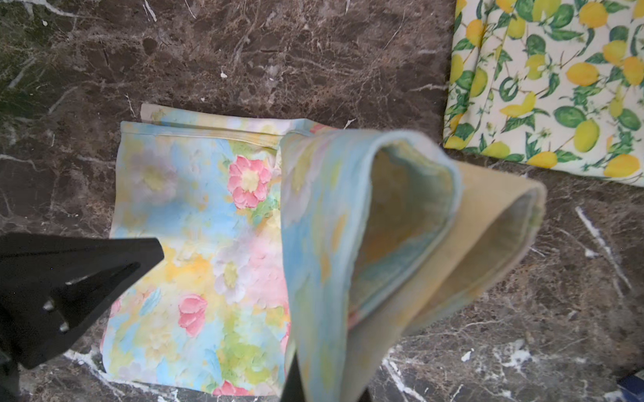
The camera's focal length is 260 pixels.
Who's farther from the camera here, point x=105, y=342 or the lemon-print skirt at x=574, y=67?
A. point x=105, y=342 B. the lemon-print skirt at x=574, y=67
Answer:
A
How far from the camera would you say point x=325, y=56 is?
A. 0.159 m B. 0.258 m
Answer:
B
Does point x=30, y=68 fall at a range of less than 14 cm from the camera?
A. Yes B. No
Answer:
B
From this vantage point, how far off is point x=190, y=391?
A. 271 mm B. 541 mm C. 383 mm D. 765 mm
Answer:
A
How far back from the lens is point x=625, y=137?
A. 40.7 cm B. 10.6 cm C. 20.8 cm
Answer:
C
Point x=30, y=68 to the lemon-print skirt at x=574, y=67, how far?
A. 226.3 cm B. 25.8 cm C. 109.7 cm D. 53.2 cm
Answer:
D
